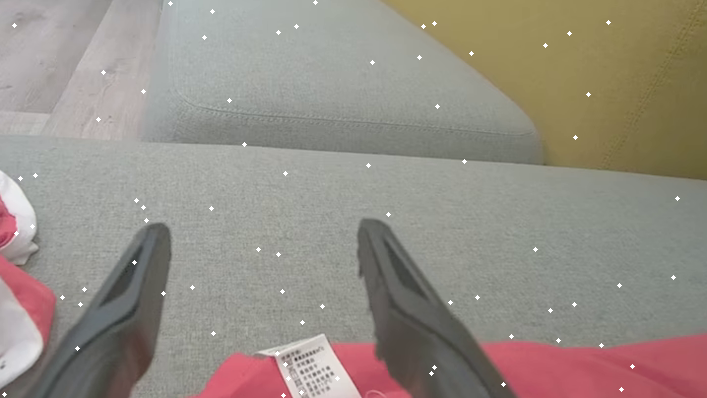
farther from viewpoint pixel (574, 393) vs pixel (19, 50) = Pixel (19, 50).
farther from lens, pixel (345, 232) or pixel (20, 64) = Pixel (20, 64).
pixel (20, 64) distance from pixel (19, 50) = 13 cm.
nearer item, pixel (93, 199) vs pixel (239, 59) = Pixel (93, 199).
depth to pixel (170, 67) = 64 cm.
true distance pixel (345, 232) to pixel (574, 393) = 16 cm.
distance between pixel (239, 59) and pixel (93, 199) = 39 cm.
